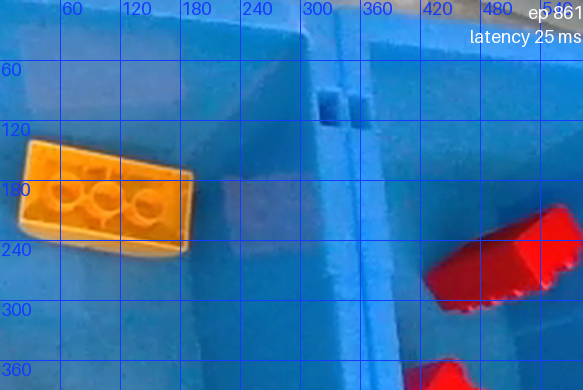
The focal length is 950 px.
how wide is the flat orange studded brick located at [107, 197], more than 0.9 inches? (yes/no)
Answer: yes
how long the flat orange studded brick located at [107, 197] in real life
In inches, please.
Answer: about 2.5 inches
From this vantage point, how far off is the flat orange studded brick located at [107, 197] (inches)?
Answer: about 14.3 inches
